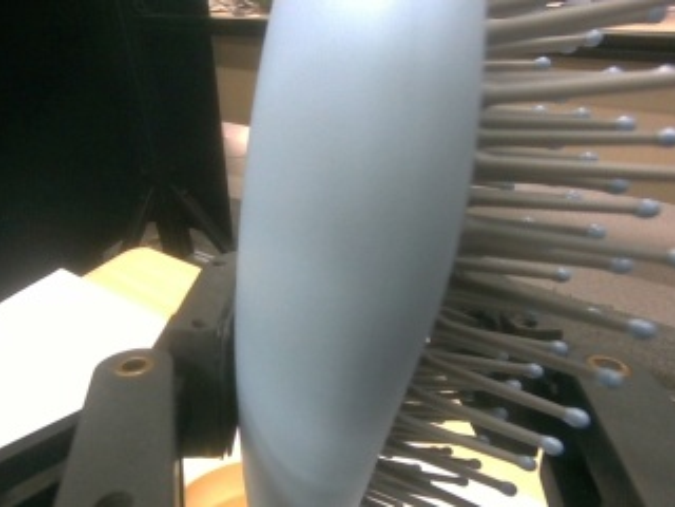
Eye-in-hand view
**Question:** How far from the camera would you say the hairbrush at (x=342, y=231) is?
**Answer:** The camera is separated from the hairbrush at (x=342, y=231) by 5.0 cm.

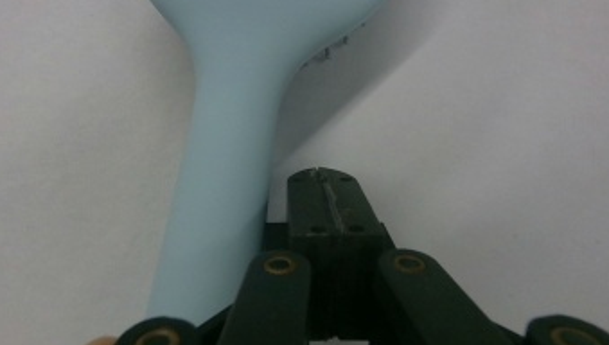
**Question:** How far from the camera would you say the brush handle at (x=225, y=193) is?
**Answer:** The camera is separated from the brush handle at (x=225, y=193) by 9.4 cm.

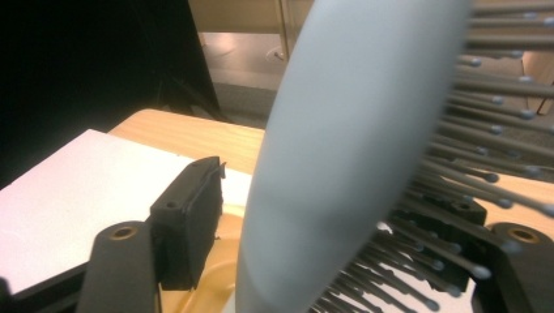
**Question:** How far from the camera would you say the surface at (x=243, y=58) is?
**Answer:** The camera is separated from the surface at (x=243, y=58) by 225.9 cm.

